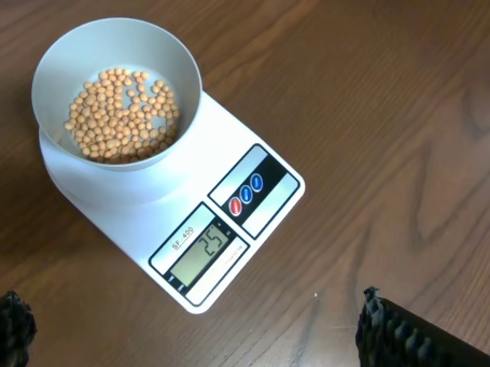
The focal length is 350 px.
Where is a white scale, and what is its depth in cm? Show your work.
Pixel: (190, 211)
Edges: (108, 236), (226, 110)
Apparent span = √((226 - 108)² + (236 - 110)²) = 173 px
Actual span ≈ 15.1 cm
Depth = focal length · actual span / apparent span = 350 · 15.1 / 173 = 30.5 cm
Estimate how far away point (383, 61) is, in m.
0.37
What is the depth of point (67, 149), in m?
0.27
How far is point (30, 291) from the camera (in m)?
0.29
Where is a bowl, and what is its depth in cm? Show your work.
Pixel: (119, 42)
Edges: (51, 46), (183, 137)
Apparent span = √((183 - 51)² + (137 - 46)²) = 160 px
Actual span ≈ 11.7 cm
Depth = focal length · actual span / apparent span = 350 · 11.7 / 160 = 25.6 cm
